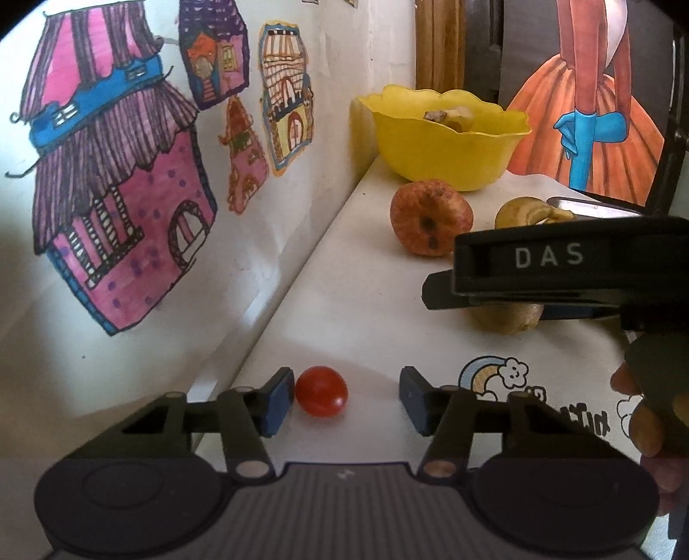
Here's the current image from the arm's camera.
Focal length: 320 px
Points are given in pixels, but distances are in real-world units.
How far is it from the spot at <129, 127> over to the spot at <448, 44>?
473 mm.
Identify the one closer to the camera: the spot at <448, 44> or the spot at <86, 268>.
The spot at <86, 268>.
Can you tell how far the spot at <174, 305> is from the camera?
111 mm.
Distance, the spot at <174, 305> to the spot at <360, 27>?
413 mm.
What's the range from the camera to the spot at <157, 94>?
80 mm.
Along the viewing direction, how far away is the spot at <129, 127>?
74 mm.
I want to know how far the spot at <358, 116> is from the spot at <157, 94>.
322 mm.
